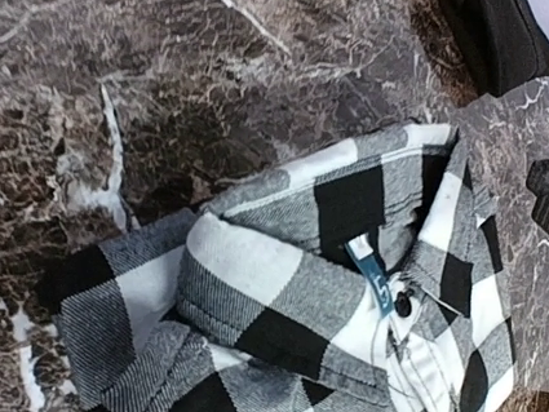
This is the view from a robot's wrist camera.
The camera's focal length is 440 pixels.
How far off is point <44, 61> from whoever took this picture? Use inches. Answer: 6.0 in
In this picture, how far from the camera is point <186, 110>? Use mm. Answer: 189 mm
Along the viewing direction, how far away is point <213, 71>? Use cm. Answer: 20.0 cm
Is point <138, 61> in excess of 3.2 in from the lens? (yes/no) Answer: Yes
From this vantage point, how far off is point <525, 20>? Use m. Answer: 0.403 m
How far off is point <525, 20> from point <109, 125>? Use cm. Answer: 44.8 cm
